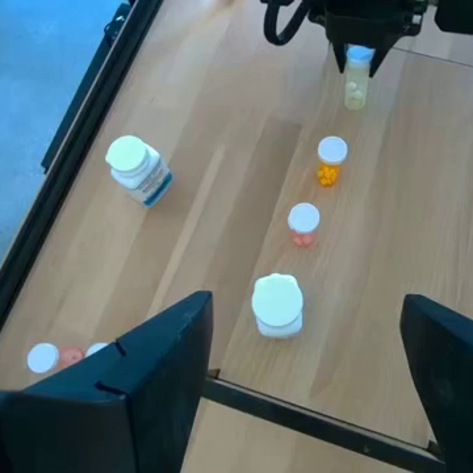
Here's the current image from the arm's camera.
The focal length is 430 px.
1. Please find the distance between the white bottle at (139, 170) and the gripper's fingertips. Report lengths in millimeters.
360 millimeters.
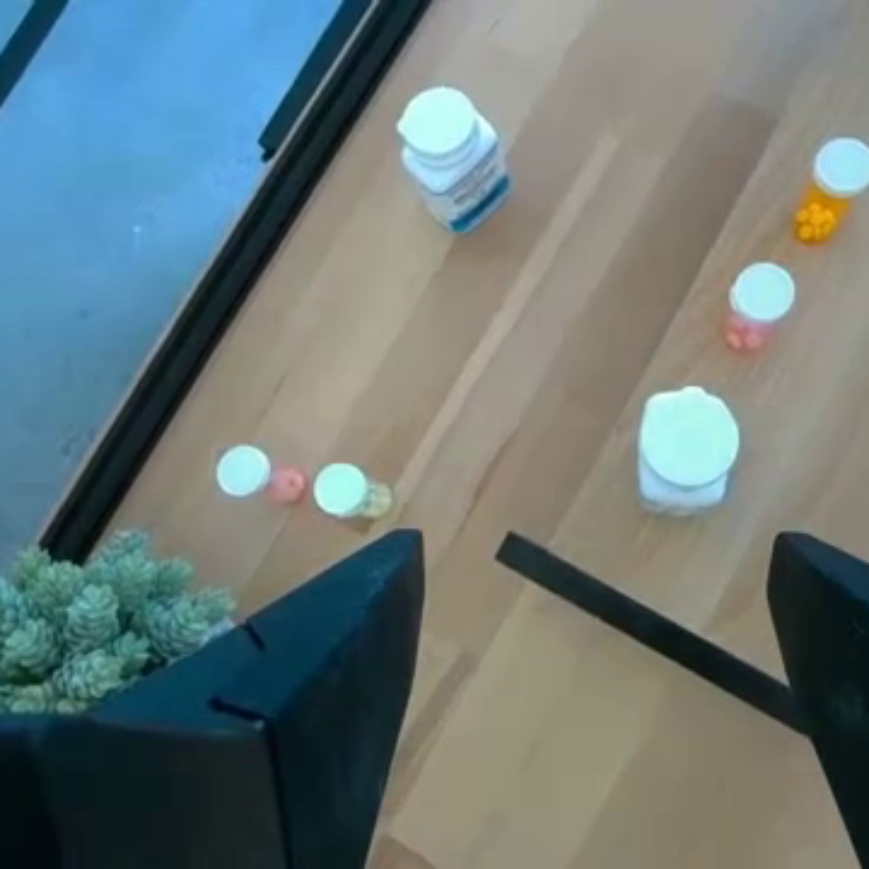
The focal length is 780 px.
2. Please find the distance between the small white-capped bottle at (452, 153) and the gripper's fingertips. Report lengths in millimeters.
348 millimeters.
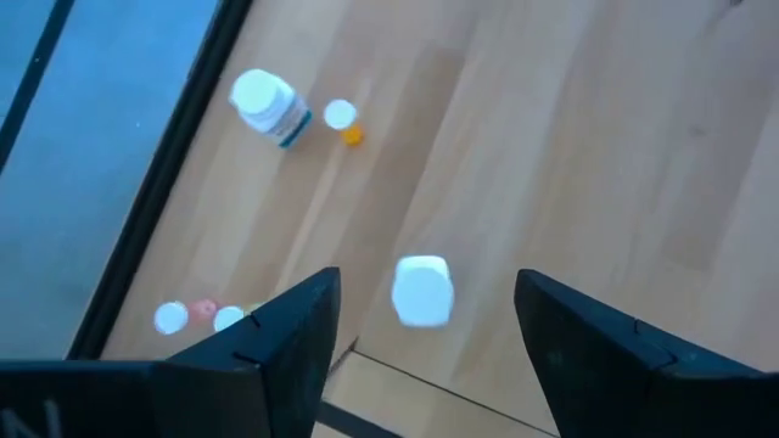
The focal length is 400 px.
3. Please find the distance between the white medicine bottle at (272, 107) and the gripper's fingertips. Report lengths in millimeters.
278 millimeters.
